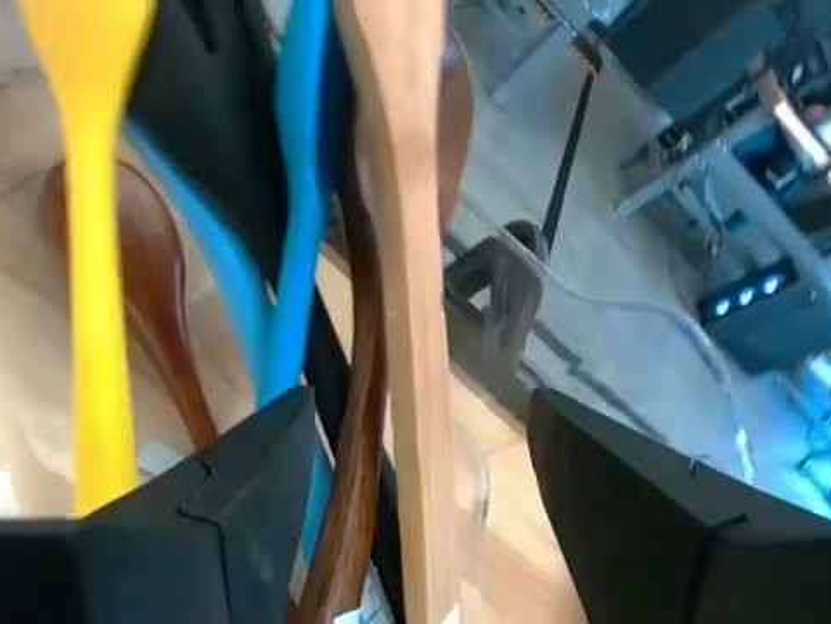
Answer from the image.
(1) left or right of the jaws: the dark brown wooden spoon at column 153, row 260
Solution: left
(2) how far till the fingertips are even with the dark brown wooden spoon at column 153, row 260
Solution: 9.7cm
